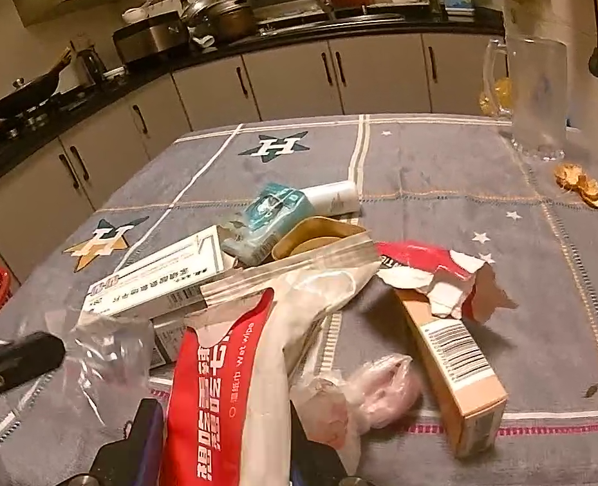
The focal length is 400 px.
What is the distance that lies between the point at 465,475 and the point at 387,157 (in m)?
0.38

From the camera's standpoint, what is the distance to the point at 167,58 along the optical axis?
5.313 ft

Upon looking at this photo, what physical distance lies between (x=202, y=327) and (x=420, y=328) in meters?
0.12

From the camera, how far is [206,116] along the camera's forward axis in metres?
1.73

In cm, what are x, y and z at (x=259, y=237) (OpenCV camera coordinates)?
(-3.2, -0.5, 31.8)

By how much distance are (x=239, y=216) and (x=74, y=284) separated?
0.18 meters

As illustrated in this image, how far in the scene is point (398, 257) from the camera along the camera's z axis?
0.23 m

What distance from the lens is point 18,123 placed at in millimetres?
1044

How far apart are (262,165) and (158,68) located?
136.9cm

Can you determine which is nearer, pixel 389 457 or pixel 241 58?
pixel 389 457

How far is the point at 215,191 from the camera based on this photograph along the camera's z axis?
1.536ft

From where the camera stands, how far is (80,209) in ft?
3.75

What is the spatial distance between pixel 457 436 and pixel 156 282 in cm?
19.9

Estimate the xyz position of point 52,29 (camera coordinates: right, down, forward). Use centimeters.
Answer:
(-113.6, -115.4, 150.0)

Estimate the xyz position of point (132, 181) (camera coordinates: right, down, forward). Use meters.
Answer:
(-0.246, -0.100, 0.556)

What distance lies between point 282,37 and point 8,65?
1194 mm

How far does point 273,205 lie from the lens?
0.34 m

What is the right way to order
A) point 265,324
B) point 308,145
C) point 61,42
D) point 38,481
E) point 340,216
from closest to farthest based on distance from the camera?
1. point 265,324
2. point 38,481
3. point 340,216
4. point 308,145
5. point 61,42

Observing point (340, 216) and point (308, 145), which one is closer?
point (340, 216)

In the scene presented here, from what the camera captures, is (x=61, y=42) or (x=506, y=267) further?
(x=61, y=42)

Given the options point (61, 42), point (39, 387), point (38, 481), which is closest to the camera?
point (38, 481)

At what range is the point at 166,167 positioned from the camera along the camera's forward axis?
573 mm

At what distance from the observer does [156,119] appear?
1536 millimetres
